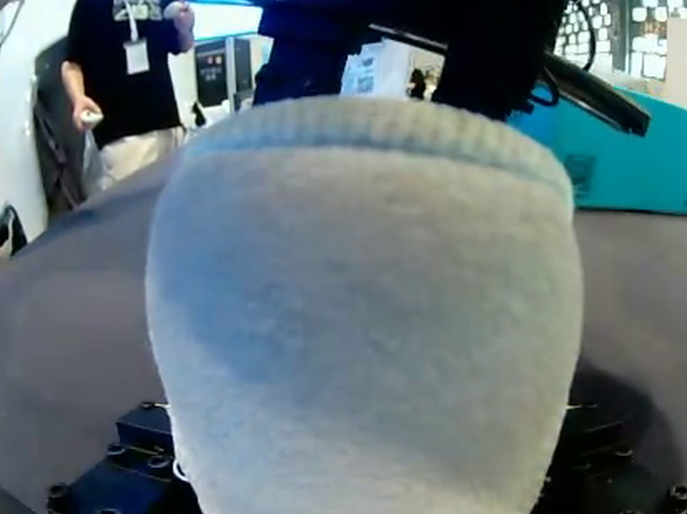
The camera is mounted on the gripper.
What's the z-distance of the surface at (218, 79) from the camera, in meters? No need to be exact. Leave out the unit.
3.71
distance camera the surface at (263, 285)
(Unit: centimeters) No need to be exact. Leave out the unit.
4
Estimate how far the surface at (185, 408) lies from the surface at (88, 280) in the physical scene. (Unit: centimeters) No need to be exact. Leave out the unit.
27
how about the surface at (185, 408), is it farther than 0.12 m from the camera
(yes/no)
No
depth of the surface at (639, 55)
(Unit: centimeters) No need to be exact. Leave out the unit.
349
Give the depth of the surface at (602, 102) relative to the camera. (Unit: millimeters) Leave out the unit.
67
